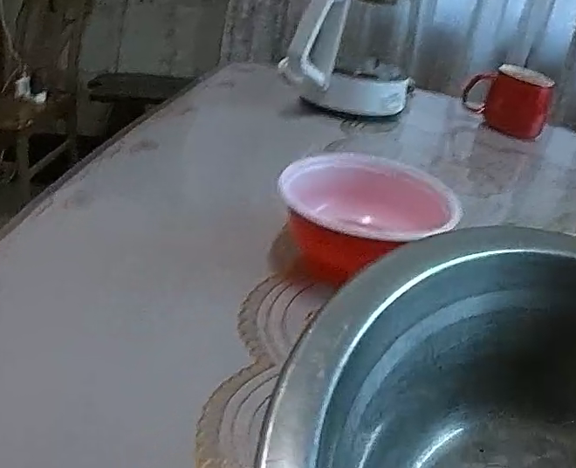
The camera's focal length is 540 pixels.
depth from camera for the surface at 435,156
Approx. 22 inches
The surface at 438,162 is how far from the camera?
Approx. 22 inches
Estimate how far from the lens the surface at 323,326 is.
Approx. 4 inches
